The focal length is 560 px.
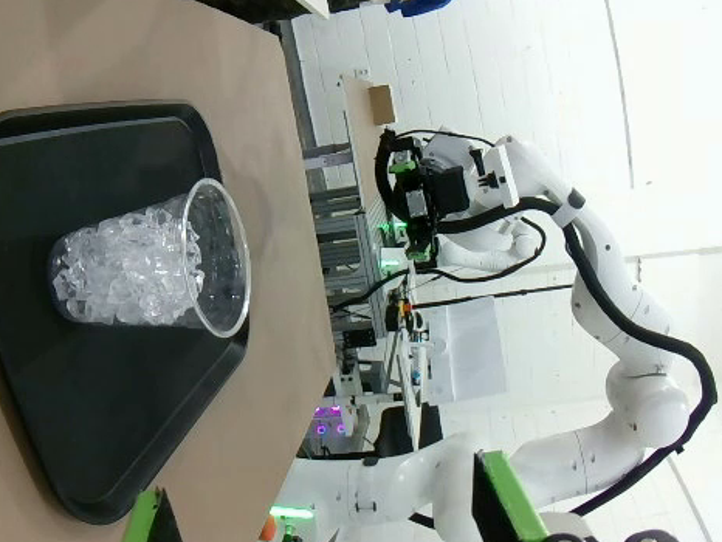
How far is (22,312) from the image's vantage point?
0.283m

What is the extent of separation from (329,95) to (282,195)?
3.622 m

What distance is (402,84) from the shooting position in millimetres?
4056

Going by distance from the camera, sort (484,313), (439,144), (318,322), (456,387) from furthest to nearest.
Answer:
1. (484,313)
2. (456,387)
3. (318,322)
4. (439,144)

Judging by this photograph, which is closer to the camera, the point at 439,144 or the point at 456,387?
the point at 439,144

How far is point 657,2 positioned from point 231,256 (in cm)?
422.2

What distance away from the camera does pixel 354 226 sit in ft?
9.002

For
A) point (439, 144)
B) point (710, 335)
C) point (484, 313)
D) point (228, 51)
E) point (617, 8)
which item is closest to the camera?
point (228, 51)

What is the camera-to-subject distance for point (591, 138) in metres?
3.794

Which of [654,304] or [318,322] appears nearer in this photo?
[654,304]

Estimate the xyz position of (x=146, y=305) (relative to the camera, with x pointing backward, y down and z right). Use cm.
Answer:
(-29.9, 1.8, -12.1)

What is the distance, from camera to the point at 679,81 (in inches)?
136.39

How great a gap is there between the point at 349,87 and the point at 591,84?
2.196 meters

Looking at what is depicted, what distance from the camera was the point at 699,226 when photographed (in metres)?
3.687

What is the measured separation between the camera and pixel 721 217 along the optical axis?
3613 millimetres

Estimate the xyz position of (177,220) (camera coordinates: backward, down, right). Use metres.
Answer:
(-0.287, -0.028, -0.097)

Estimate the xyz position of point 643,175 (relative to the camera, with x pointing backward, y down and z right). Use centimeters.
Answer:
(-372.6, -73.0, 207.3)

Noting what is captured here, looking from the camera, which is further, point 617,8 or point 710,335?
point 710,335

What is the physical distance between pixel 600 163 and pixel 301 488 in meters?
3.667

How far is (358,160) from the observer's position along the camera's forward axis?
7.980ft

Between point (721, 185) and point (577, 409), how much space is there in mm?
2113

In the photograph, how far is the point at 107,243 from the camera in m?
0.297
